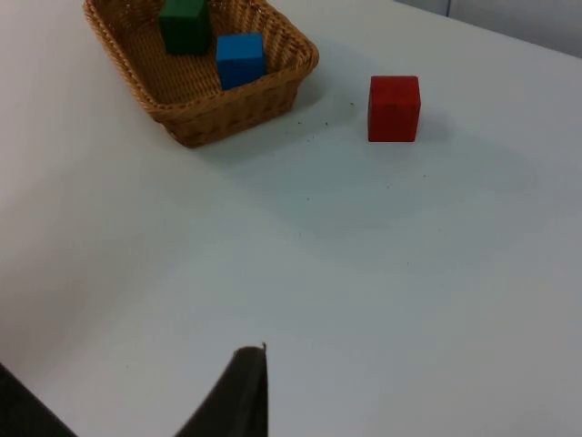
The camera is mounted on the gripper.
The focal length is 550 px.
(1) Which is at less depth: the red cube at pixel column 395, row 95 or the basket at pixel column 178, row 90? Reply in plain English.
Solution: The red cube is nearer.
(2) Work out how far the green cube at pixel column 185, row 18 is from the camera's viewpoint. Measure in millimetres. A rough figure will do. Reply in plain English.
Solution: 659mm.
(3) Looking at the red cube at pixel column 395, row 95, how wide is it? Measure in millimetres. A rough figure will do. Reply in plain English.
Solution: Close to 50mm.
(4) How far away from the viewer does the blue cube at pixel column 239, row 52 sit? Measure in millimetres. A rough figure will do. Reply in plain English.
Solution: It's roughly 599mm from the lens.
